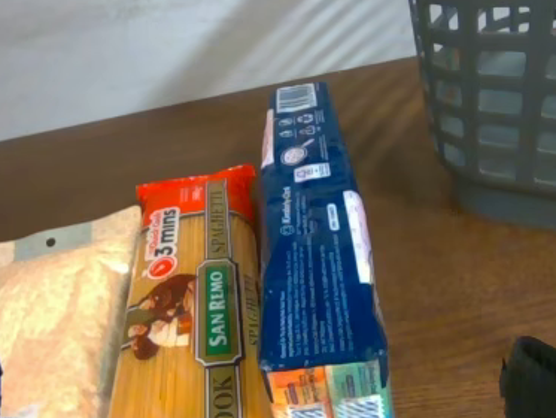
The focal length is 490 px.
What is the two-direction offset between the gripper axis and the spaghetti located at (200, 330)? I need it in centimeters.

left by 3.7 centimeters, down by 11.2 centimeters

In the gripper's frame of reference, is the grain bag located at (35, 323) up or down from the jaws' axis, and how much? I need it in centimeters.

down by 14.2 centimeters

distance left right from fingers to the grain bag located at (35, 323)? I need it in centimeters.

left by 15.3 centimeters

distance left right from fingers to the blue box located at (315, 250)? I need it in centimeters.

right by 2.4 centimeters

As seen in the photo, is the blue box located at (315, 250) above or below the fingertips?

above

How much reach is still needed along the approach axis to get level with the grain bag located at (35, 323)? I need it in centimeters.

17.6 centimeters

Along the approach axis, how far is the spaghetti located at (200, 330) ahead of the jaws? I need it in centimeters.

13.7 centimeters

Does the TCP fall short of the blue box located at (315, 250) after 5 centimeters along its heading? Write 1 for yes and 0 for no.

1

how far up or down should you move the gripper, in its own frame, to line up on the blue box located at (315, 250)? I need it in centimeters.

down by 5.5 centimeters

